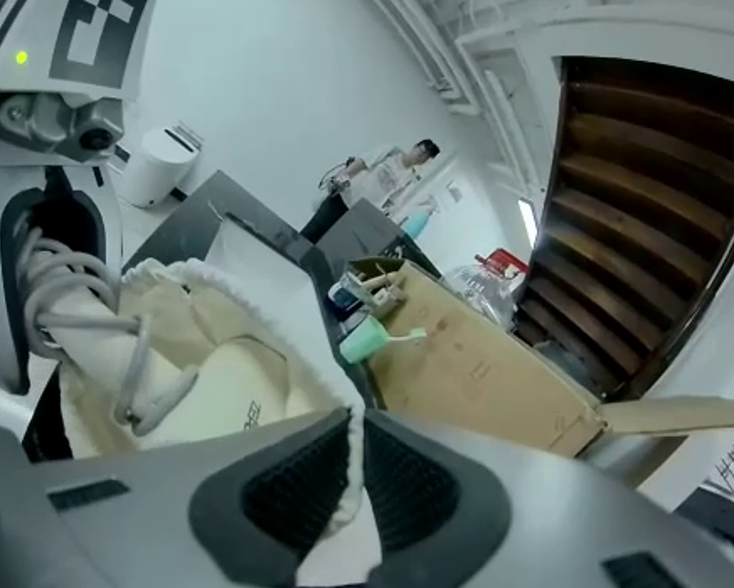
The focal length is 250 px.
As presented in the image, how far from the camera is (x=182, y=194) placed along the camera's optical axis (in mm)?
1814

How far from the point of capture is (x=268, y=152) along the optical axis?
1.98 m

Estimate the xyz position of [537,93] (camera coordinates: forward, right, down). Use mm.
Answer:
(1330, 1243, -1422)

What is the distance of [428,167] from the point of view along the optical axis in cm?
259.1

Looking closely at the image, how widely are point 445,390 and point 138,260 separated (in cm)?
50.4

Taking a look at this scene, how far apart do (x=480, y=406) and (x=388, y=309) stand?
305 millimetres

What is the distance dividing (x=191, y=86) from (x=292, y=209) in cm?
143.7

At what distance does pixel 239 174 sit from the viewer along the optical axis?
1995 mm

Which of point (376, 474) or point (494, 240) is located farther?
point (494, 240)

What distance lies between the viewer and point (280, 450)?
0.231ft

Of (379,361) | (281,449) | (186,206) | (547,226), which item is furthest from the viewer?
(547,226)

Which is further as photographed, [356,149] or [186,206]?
[356,149]

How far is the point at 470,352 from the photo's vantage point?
16.34 inches

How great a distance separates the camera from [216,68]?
144.2cm

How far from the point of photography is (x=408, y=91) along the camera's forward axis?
80.78 inches

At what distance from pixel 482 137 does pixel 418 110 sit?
2.979 feet

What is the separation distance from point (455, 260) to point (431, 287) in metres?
3.12

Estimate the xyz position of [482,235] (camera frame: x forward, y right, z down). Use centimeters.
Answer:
(335.7, 162.8, -82.1)

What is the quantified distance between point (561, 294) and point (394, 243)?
5.939 feet

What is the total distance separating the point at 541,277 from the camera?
2.07 meters

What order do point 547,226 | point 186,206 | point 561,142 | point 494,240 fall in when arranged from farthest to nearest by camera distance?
point 494,240
point 547,226
point 561,142
point 186,206

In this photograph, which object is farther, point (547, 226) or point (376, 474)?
point (547, 226)

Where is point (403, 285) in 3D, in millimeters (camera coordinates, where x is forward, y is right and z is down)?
(626, 90, -20)
